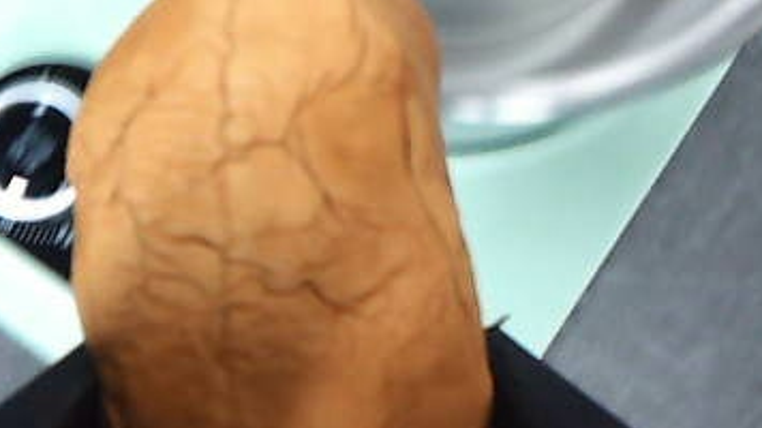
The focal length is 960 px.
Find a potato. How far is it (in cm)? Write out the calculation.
Position in the image: (277, 283)
Opposite edges: (84, 319), (467, 259)
Apparent size = sqrt((467 - 84)^2 + (319 - 259)^2) = 388 px
True size ≈ 4.5 cm
Distance = focal length * true size / apparent size = 960 * 4.5 / 388 = 11.1 cm
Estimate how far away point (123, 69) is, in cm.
11.8
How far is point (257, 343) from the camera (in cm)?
10.5
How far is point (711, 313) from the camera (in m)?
0.303
